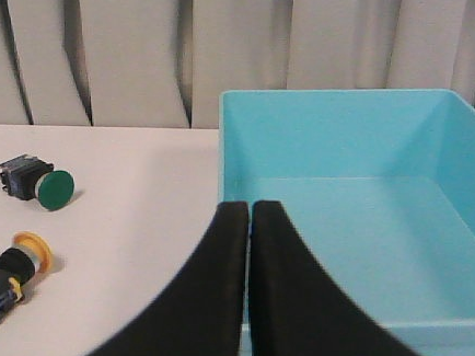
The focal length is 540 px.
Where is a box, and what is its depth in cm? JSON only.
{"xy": [442, 231], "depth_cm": 49.7}
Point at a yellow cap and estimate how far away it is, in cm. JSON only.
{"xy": [24, 238], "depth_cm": 43.2}
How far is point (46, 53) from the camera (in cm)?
64.2
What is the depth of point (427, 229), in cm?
50.2
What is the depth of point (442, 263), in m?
0.456
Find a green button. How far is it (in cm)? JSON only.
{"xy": [56, 187], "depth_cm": 52.2}
